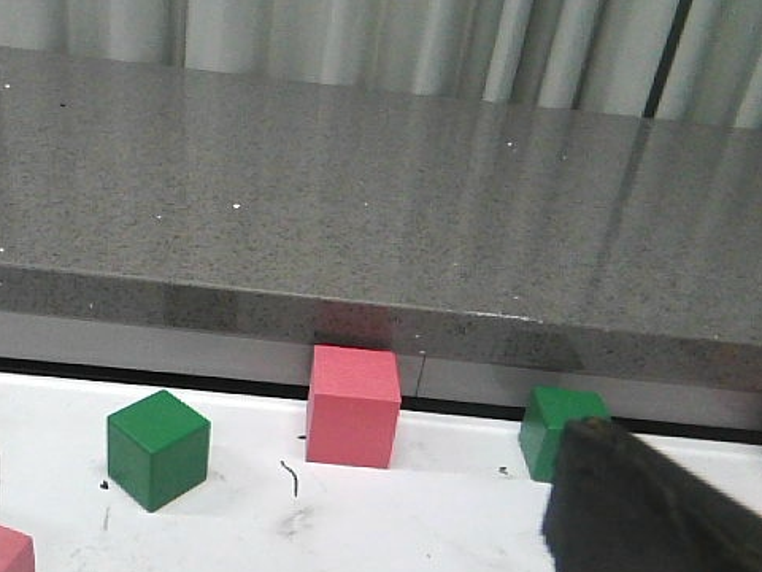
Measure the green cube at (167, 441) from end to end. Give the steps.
True span ≈ 7.4 cm
Edge pixels: (110, 477), (206, 418)
Apparent span = √((206 − 110)² + (477 − 418)²) = 113 px
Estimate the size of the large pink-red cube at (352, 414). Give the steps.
True span ≈ 8.2 cm
Edge pixels: (347, 465), (359, 349)
Apparent span = √((359 − 347)² + (465 − 349)²) = 117 px
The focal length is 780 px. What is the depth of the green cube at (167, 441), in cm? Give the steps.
Depth = focal length × true span / apparent span = 780 × 7.4 / 113 = 51.1 cm
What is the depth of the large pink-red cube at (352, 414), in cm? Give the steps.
Depth = focal length × true span / apparent span = 780 × 8.2 / 117 = 54.7 cm
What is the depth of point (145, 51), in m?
1.137
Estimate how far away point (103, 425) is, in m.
0.561
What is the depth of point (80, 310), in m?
0.581
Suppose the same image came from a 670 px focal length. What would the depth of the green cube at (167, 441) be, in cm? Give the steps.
Depth = focal length × true span / apparent span = 670 × 7.4 / 113 = 43.9 cm
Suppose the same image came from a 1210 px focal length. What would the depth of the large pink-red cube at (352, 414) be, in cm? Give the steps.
Depth = focal length × true span / apparent span = 1210 × 8.2 / 117 = 84.8 cm
